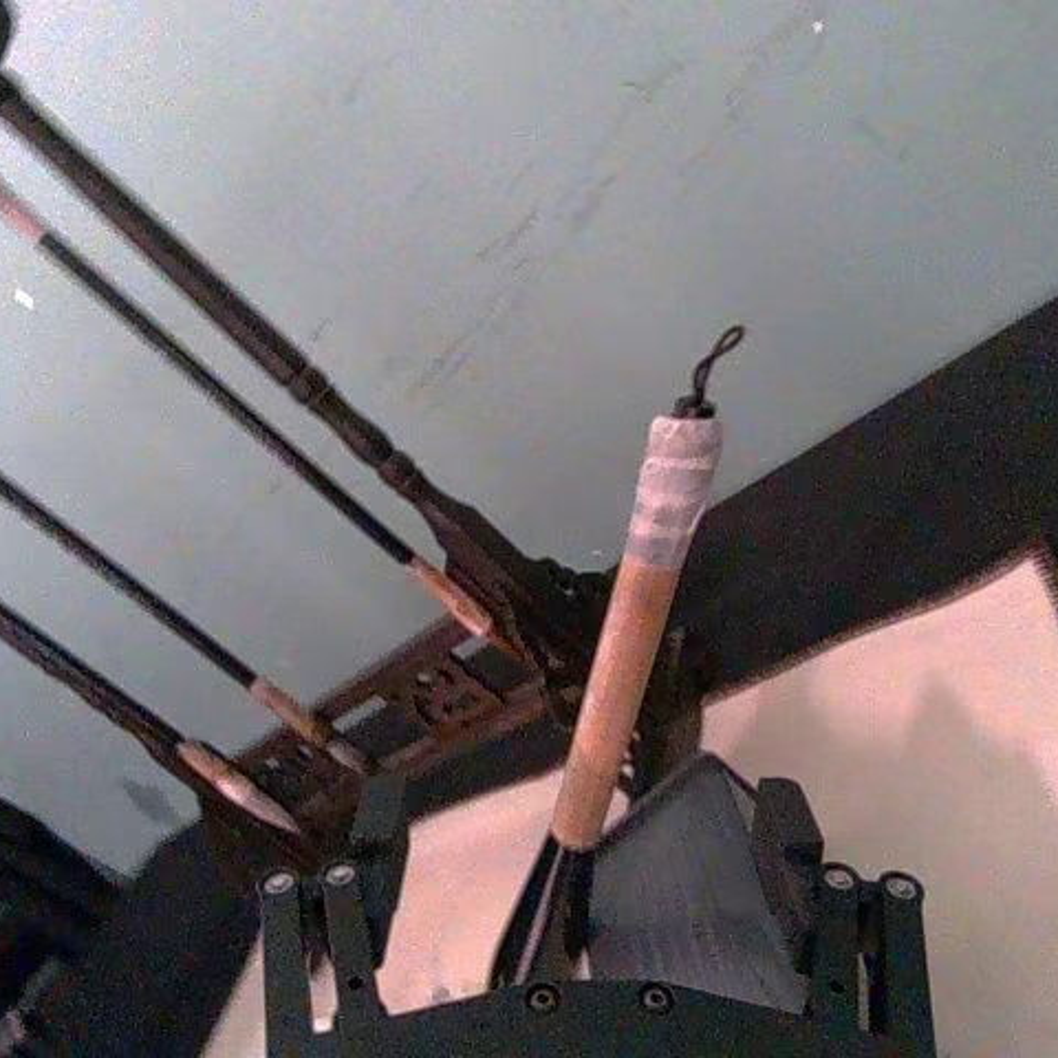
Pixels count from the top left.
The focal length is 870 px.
Verify: width of the brush handle > 3 centimetres? Return a boolean.
False
